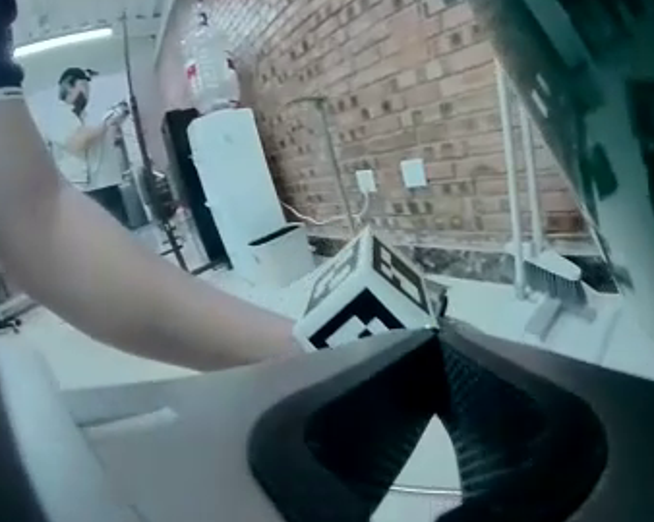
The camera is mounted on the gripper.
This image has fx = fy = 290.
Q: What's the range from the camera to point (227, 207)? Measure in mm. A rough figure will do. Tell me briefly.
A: Approximately 1435 mm.
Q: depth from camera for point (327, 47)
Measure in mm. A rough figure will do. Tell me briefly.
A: Roughly 939 mm from the viewpoint.
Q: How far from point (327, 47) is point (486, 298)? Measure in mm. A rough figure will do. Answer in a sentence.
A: They're about 1052 mm apart.
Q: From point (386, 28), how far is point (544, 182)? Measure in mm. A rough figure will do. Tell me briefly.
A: Best guess: 671 mm.
